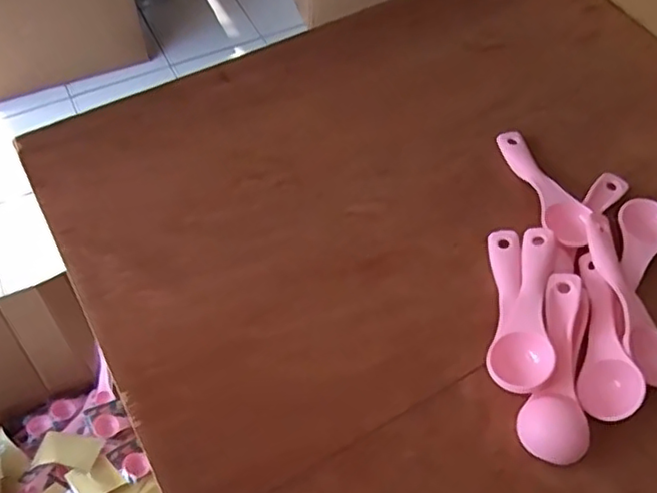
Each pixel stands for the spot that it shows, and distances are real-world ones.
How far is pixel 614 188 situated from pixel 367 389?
244 millimetres

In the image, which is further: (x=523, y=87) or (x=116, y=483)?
(x=116, y=483)

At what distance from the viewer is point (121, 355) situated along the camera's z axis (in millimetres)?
383

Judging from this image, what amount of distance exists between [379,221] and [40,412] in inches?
34.22

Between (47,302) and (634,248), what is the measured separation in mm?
861

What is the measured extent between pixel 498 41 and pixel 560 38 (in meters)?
0.058

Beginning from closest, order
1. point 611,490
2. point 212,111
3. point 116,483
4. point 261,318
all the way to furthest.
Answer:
point 611,490, point 261,318, point 212,111, point 116,483

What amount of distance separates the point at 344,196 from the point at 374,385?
0.151m

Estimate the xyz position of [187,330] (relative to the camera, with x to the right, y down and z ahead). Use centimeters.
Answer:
(-9.0, 5.3, 39.7)

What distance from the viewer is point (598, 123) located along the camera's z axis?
0.528 metres

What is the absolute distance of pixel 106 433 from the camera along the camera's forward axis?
38.05 inches

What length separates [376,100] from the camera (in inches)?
20.55

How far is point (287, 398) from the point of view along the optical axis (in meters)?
0.376

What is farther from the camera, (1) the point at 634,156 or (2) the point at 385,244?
(1) the point at 634,156

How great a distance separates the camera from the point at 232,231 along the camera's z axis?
44.9 centimetres

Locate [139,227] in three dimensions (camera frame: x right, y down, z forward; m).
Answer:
(-0.135, -0.013, 0.442)

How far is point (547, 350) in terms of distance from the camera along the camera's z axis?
374 millimetres

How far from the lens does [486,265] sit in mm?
430

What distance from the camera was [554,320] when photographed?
38.8cm

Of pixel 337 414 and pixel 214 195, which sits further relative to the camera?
pixel 214 195

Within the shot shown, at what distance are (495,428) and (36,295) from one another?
817 millimetres

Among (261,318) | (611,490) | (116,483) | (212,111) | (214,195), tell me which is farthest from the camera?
(116,483)

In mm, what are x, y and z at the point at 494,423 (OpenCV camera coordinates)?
(97, 104, 371)
